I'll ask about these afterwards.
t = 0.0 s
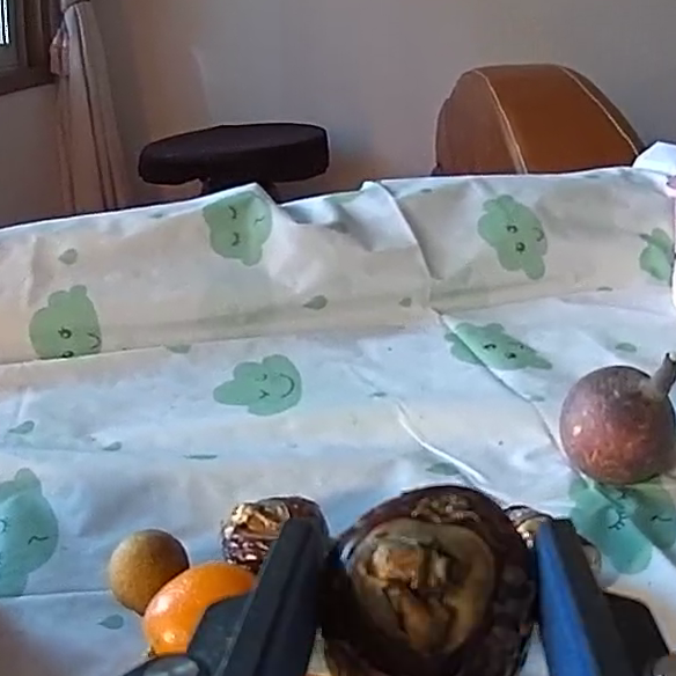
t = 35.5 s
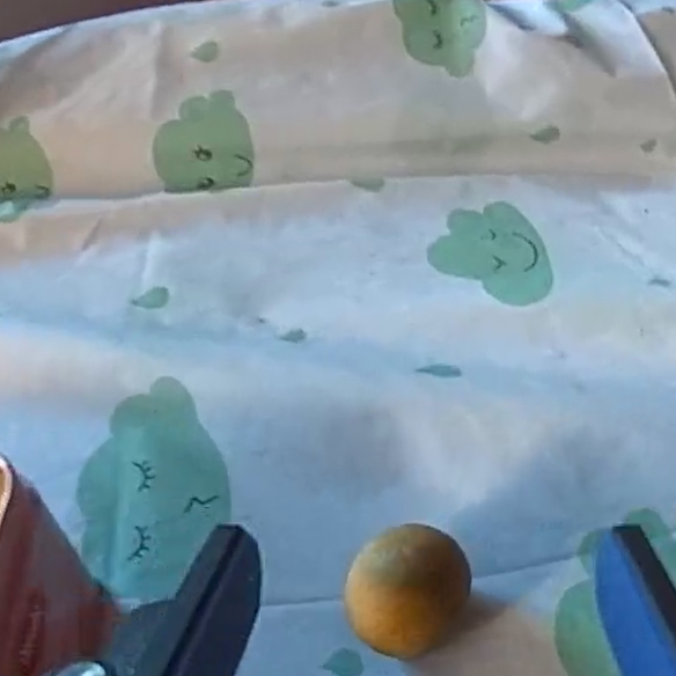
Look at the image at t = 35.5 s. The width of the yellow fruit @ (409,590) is 0.025 metres.
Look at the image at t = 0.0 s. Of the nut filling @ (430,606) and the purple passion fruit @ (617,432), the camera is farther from the purple passion fruit.
